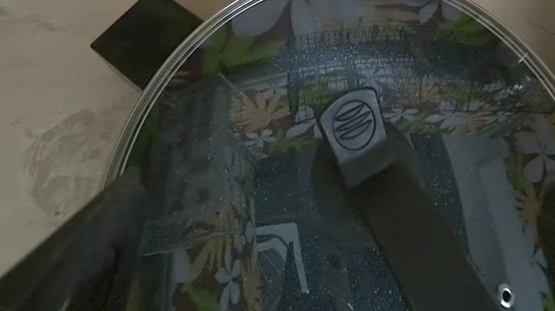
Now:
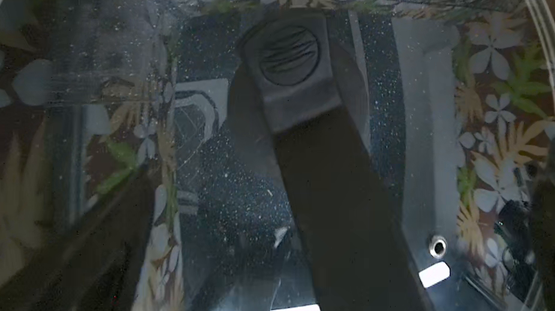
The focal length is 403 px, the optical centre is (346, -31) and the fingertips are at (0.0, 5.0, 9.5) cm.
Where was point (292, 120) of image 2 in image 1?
[363, 176]
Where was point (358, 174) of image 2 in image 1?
[419, 207]
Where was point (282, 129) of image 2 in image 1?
[356, 184]
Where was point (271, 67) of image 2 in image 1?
[341, 135]
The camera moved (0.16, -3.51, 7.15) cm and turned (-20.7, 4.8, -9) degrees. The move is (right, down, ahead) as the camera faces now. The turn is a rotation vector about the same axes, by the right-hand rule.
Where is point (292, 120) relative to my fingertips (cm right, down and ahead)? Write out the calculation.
Same point in image 1: (363, 176)
Lens distortion: small
Without the rotation = (363, 176) rotated by (20.7, -4.8, 9) degrees = (310, 13)
Shift in y = 13 - 120 = -107 px
Pixels from centre = 13 - (-31) = 44 px
Depth = (focal length · move down - pixels from centre · move ahead) / shift = (403 · (-3.51) - 44 · 7.15) / (-107) = (-1414.53 - 314.6) / (-107) = -1729.13 / (-107) = 16.2 cm
Right of the camera ≈ -2.1 cm
Down from the camera ≈ 5.6 cm
Offset = (right, down, depth) - fingertips = (-2.1, 5.6, 16.2) - (0.0, 5.0, 9.5) = (-2.1, 0.6, 6.7) cm
Between the fingers? no
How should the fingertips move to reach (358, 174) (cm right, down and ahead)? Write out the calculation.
Same point in image 1: (419, 207)
Lens distortion: small
Without the rotation = (419, 207) rotated by (20.7, -4.8, 9) degrees = (355, 43)
Shift in y = 43 - 174 = -131 px
Pixels from centre = 43 - (-31) = 74 px
Depth = (focal length · move down - pixels from centre · move ahead) / shift = (403 · (-3.51) - 74 · 7.15) / (-131) = (-1414.53 - 529.1) / (-131) = -1943.63 / (-131) = 14.8 cm
Right of the camera ≈ 0.5 cm
Down from the camera ≈ 7.0 cm
Offset = (right, down, depth) - fingertips = (0.5, 7.0, 14.8) - (0.0, 5.0, 9.5) = (0.5, 2.0, 5.3) cm
Between the fingers? no
